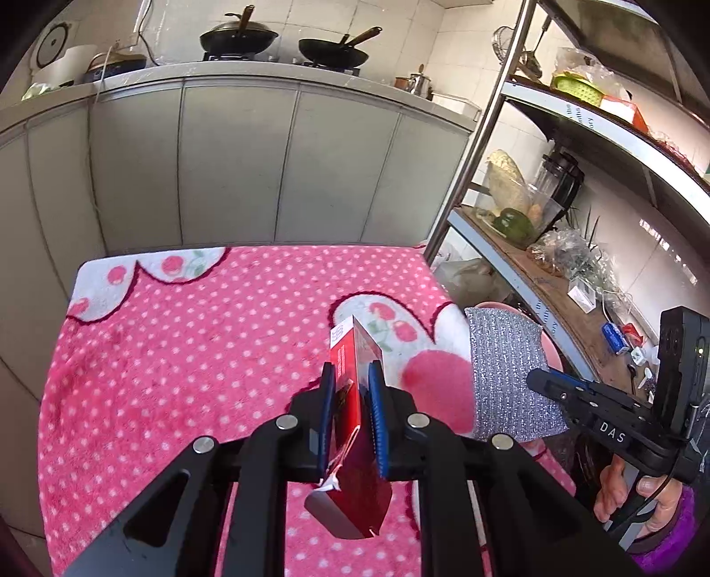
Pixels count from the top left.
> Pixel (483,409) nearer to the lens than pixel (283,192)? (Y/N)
Y.
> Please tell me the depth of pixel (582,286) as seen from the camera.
Approximately 18.6 in.
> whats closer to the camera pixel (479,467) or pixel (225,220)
Pixel (479,467).
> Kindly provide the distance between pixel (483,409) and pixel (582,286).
Approximately 20.8 in.
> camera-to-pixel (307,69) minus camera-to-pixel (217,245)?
Approximately -15.0 in.
